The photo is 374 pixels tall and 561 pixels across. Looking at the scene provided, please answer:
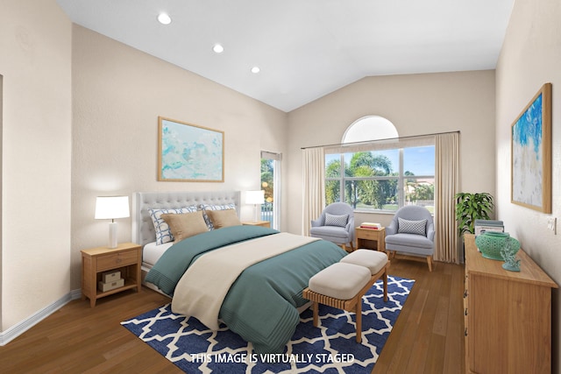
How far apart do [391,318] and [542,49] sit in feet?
8.11

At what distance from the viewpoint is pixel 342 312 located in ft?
9.08

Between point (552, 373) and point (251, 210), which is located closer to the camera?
point (552, 373)

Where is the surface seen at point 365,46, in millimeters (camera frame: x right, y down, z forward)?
(1253, -2078, 4012)

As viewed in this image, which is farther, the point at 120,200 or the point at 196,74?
the point at 196,74

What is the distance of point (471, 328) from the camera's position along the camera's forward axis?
5.55ft

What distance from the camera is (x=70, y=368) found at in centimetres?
190

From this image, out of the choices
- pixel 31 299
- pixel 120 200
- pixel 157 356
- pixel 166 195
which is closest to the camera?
pixel 157 356

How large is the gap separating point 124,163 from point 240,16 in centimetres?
230

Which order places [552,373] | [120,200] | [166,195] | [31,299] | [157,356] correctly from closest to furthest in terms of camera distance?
[552,373] → [157,356] → [31,299] → [120,200] → [166,195]

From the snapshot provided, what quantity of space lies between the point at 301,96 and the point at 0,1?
14.7 ft

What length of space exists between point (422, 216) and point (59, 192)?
5.03 metres

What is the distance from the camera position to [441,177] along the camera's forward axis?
15.2 ft

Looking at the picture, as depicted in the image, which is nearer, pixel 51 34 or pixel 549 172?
pixel 549 172

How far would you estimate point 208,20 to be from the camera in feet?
10.5

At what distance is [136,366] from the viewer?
192cm

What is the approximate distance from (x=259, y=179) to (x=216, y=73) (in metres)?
2.19

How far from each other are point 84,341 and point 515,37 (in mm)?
4838

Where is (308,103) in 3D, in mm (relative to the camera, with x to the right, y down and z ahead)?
(623, -1878, 6105)

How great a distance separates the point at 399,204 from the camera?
5164 mm

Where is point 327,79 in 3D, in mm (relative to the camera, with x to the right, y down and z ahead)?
(890, -2045, 5137)

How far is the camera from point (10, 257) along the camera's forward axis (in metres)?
2.29

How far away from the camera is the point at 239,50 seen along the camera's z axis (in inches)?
152
